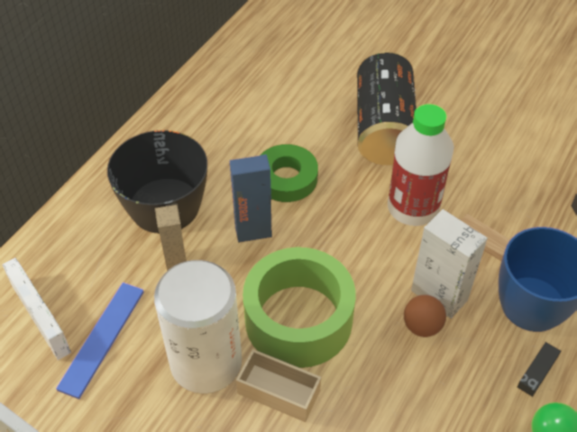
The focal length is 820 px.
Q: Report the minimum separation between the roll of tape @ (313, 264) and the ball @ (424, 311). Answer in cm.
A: ~4.7 centimeters
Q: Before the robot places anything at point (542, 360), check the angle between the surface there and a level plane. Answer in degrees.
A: ~0 degrees
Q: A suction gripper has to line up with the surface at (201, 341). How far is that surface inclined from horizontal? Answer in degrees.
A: ~90 degrees
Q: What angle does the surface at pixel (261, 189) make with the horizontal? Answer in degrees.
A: ~90 degrees
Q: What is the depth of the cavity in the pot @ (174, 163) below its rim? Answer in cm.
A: ~6.2 centimeters
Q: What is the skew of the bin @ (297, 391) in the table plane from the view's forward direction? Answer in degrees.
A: ~66 degrees
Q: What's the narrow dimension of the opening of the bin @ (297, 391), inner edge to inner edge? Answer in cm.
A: ~2.9 centimeters
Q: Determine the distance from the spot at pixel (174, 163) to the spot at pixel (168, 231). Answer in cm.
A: ~13.5 centimeters
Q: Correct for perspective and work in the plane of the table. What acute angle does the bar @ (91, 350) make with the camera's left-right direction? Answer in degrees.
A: ~68 degrees
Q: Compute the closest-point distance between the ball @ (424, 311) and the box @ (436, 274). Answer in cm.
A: ~0.5 centimeters
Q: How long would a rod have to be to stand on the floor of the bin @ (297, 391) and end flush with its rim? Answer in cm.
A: ~2.5 centimeters
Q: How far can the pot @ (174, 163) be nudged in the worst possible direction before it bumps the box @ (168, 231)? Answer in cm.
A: ~1.4 centimeters
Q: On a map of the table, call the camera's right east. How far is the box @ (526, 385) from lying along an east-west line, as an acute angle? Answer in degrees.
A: ~52 degrees
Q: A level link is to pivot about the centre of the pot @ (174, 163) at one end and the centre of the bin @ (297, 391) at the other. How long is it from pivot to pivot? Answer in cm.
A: ~25.0 centimeters
